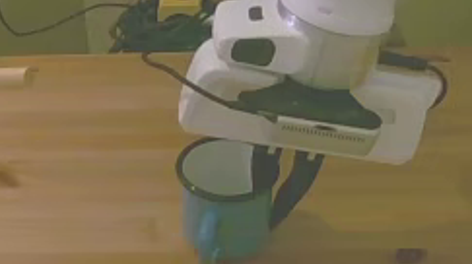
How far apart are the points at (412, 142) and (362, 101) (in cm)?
6.0
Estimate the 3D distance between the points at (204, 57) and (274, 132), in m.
0.087
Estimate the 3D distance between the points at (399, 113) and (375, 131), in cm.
2.3
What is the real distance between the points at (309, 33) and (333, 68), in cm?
3.2
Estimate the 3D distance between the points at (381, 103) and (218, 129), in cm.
13.0
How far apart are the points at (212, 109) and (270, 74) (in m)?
0.059
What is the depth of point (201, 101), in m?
0.604
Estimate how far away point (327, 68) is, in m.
0.556
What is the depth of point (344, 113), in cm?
61.1
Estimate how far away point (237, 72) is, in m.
0.579
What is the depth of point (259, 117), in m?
0.612
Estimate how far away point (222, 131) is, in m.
0.620
